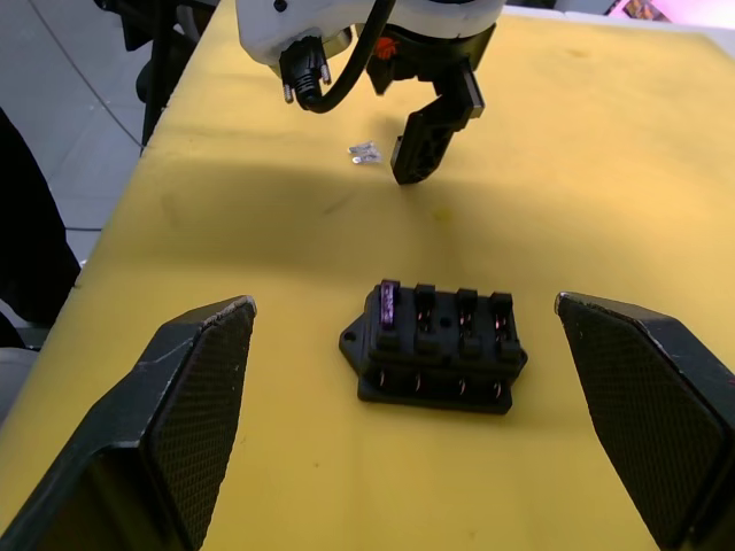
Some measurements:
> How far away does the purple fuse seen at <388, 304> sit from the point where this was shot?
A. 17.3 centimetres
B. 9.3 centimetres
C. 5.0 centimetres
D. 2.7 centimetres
A.
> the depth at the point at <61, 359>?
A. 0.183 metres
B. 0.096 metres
A.
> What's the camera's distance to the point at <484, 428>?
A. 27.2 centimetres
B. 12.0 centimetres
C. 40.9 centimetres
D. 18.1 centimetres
D.
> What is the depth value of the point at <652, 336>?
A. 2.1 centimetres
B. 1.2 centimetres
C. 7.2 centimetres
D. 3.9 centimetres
C.
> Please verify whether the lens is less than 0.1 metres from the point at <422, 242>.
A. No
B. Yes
A.
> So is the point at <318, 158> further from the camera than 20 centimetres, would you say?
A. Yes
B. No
A.
